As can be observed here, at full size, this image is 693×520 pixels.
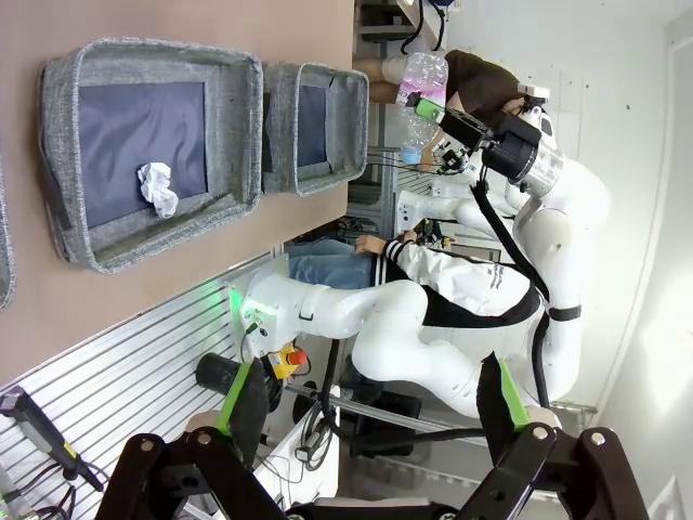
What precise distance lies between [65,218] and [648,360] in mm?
3629

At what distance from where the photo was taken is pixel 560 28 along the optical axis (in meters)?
2.447

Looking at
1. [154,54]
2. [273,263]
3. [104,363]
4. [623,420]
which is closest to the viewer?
[154,54]

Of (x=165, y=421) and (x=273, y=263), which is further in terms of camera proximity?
(x=273, y=263)

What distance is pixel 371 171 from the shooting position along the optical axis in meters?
1.922

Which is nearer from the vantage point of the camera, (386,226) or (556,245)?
(556,245)

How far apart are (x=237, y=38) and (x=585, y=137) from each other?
10.222ft

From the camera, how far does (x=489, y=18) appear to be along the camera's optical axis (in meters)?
2.656

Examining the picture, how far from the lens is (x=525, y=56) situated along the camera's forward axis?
266.4 centimetres

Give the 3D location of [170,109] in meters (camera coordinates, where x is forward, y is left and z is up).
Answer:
(0.437, 0.229, 0.199)

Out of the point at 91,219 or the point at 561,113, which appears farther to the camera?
the point at 561,113

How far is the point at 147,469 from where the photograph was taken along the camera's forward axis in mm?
81

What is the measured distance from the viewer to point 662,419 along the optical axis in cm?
202.7

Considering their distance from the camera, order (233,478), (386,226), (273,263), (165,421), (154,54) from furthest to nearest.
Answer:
1. (386,226)
2. (273,263)
3. (165,421)
4. (154,54)
5. (233,478)

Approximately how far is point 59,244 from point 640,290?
3861 millimetres

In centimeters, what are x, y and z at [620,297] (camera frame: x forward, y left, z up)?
(300.1, -248.3, -28.6)

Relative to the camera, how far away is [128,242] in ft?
1.313

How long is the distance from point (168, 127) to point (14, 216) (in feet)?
0.744

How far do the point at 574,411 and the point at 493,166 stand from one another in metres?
4.034

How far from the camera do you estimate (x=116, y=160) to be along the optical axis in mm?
379

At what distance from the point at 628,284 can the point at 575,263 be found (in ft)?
10.672

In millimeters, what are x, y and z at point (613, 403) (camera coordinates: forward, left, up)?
(3006, -2521, -1316)

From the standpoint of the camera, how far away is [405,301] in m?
0.796
